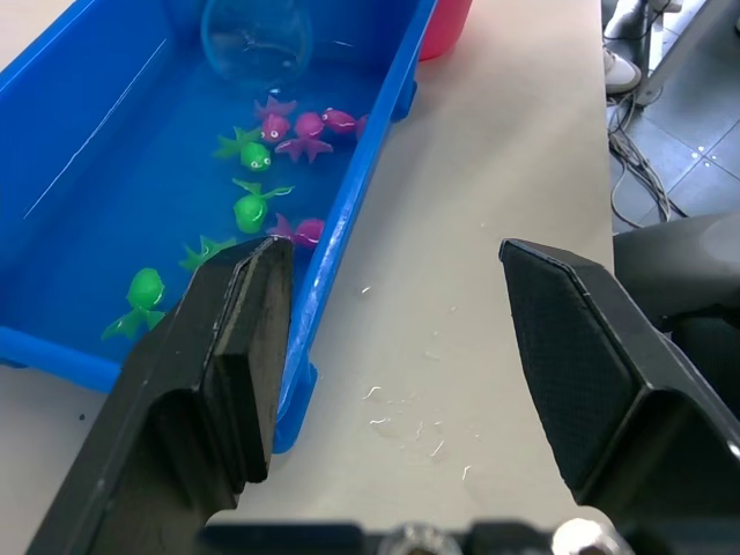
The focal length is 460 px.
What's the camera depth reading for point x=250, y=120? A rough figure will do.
approx. 293 millimetres
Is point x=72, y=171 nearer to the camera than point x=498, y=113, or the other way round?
point x=72, y=171
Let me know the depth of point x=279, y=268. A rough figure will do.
approx. 79 millimetres
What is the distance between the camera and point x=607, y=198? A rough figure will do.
approx. 319 millimetres
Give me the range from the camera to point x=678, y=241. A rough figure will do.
approx. 413 millimetres
